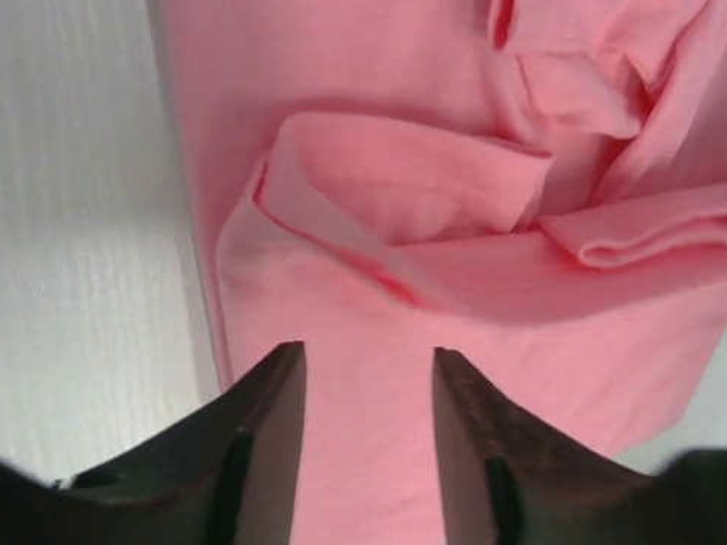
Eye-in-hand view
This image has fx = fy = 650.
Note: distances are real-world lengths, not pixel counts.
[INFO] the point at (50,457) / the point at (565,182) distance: 17.6cm
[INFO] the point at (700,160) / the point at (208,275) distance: 18.7cm
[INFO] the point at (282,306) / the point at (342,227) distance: 3.1cm
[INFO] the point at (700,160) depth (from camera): 24.0cm
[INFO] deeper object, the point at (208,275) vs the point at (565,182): The point at (565,182)
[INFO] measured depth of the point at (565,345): 24.3cm
